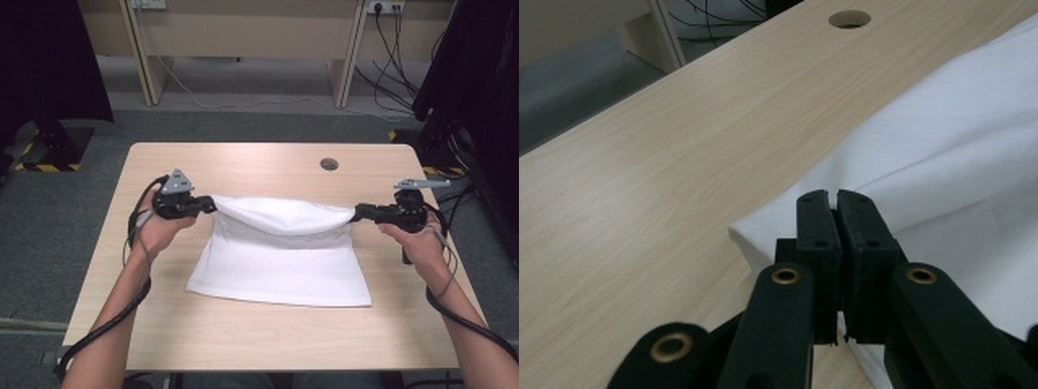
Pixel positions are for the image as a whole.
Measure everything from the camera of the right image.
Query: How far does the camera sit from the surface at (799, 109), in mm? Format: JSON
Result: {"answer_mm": 310}
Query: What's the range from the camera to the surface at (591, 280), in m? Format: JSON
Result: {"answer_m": 0.225}
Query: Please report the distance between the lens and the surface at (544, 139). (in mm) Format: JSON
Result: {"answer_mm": 1547}
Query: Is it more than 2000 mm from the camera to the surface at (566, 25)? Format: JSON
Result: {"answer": false}
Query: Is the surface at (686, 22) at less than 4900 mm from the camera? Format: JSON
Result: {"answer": true}
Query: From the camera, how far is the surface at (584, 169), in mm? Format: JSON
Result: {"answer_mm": 297}
